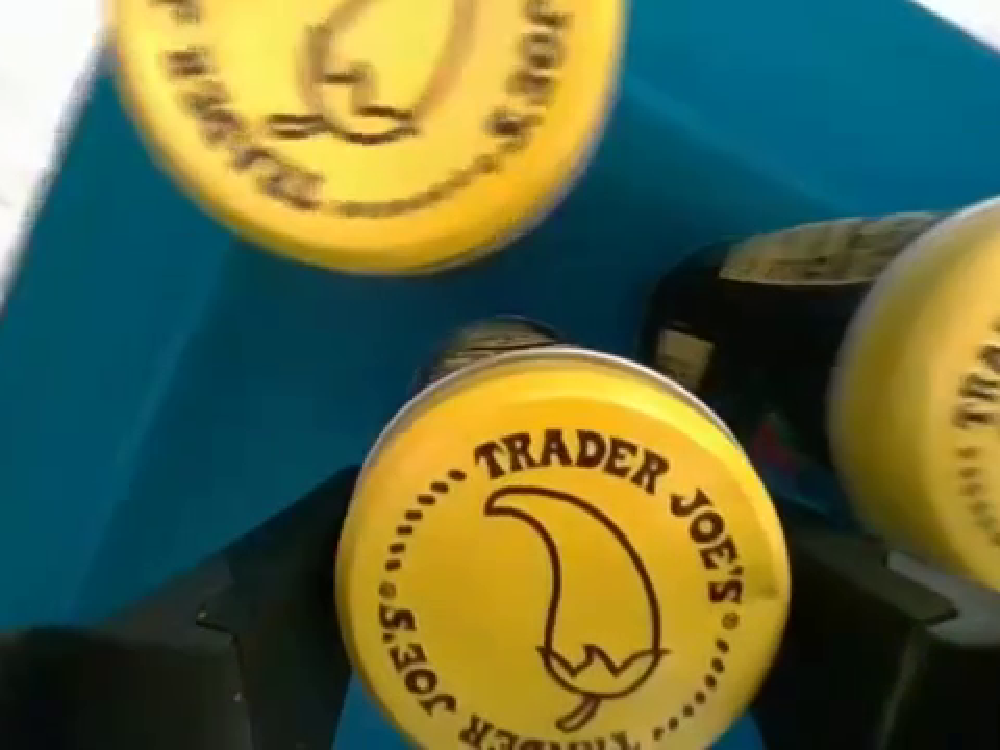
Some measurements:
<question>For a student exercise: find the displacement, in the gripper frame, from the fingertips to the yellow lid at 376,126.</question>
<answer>Left by 1.9cm, up by 5.6cm, back by 3.0cm.</answer>
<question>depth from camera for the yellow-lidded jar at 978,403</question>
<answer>7.0cm.</answer>
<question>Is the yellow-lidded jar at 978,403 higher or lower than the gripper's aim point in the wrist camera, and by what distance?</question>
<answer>Up by 2.9cm.</answer>
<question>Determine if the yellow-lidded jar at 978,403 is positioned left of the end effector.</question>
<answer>No.</answer>
